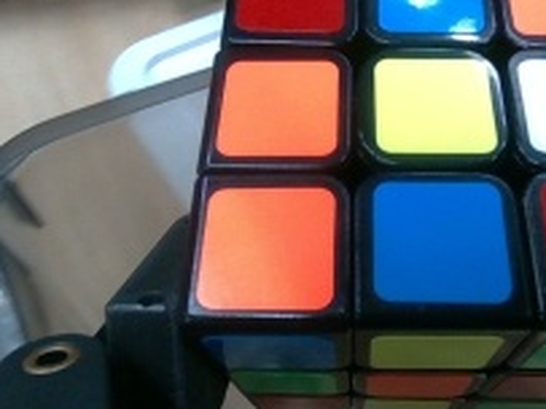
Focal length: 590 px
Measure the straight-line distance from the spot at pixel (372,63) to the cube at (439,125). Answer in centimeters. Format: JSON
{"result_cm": 1.3}
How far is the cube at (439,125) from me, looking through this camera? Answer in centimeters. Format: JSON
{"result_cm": 7.3}
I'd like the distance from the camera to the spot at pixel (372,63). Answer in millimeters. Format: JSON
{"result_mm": 79}
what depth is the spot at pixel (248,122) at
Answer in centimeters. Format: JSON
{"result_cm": 7.6}
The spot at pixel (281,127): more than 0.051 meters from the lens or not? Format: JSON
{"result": true}
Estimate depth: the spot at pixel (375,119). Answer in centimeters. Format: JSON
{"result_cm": 7.4}
